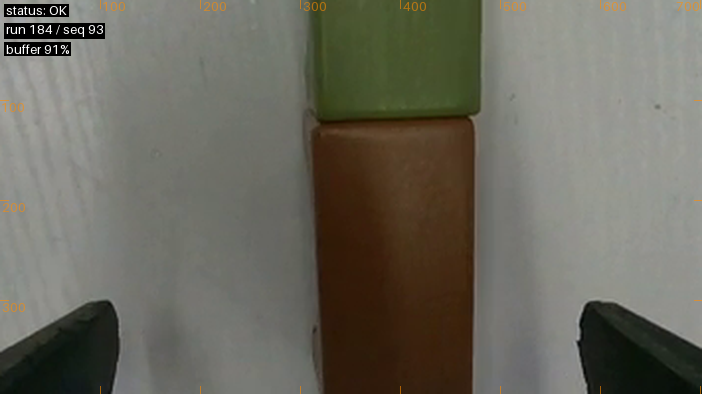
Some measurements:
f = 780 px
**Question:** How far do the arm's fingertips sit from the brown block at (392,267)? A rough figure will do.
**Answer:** Roughly 1 centimetre

